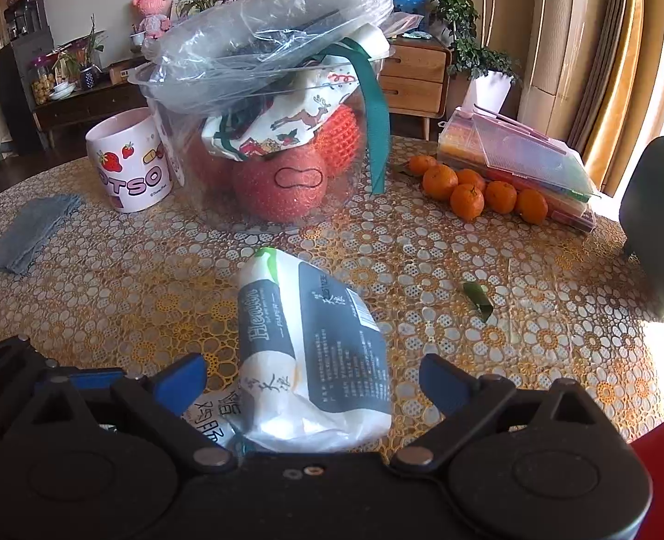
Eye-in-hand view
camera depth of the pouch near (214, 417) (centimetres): 16.7
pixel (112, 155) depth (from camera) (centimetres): 27.5
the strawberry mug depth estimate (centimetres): 29.1
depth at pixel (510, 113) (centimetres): 141.0
